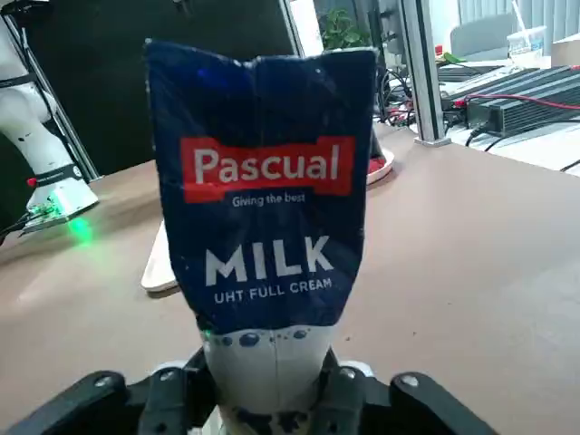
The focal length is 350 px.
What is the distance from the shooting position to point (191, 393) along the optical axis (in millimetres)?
110

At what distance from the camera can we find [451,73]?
54.15 inches

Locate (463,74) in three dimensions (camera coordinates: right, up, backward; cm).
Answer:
(63.2, 52.9, -127.8)

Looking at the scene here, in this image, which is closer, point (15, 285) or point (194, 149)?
point (194, 149)

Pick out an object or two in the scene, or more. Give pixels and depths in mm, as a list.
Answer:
- carton [263,198]: 91 mm

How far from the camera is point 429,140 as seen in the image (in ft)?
2.35

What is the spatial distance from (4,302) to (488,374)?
29.35 inches

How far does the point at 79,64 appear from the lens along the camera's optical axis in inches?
58.59

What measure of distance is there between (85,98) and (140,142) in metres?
0.28

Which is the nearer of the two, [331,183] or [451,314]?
[331,183]

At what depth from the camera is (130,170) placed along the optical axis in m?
1.62

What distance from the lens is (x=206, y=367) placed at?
117mm

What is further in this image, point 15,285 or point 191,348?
point 15,285

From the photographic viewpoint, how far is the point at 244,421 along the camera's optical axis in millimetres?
114

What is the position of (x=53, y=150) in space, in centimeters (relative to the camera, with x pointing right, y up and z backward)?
(-70.8, 20.2, -103.4)

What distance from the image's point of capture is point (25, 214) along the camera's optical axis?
106.5 cm

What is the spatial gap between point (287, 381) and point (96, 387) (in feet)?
0.18

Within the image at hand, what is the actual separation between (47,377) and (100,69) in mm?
1502
